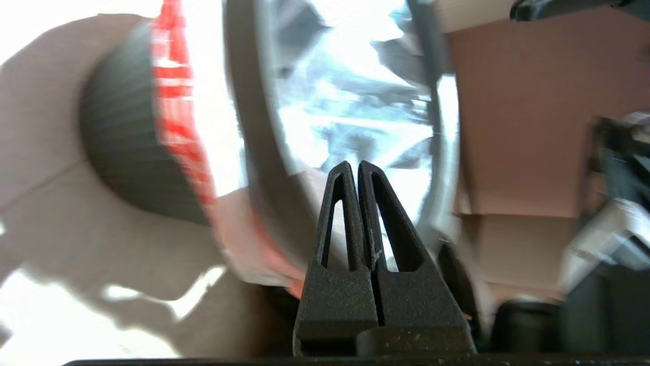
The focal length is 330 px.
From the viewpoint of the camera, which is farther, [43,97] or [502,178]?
[502,178]

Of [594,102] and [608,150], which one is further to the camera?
[594,102]

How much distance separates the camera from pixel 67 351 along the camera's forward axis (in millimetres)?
312

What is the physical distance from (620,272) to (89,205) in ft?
1.593

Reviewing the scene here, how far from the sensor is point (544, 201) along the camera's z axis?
1102mm

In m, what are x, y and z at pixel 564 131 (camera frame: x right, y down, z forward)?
(0.706, -0.163, 0.961)

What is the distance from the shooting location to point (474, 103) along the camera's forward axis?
42.18 inches

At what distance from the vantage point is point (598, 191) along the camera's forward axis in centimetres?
35.9

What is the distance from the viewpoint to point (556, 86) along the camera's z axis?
36.09 inches

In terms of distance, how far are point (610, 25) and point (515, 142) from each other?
366mm

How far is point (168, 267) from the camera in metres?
0.389

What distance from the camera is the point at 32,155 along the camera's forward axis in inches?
11.51

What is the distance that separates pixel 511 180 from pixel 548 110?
0.266m

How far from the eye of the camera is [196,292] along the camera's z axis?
418mm

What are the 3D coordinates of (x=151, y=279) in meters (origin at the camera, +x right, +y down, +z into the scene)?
(-0.195, 0.105, 0.374)

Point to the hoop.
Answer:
[249, 127]

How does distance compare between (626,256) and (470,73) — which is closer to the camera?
(626,256)

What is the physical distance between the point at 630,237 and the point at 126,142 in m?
0.438
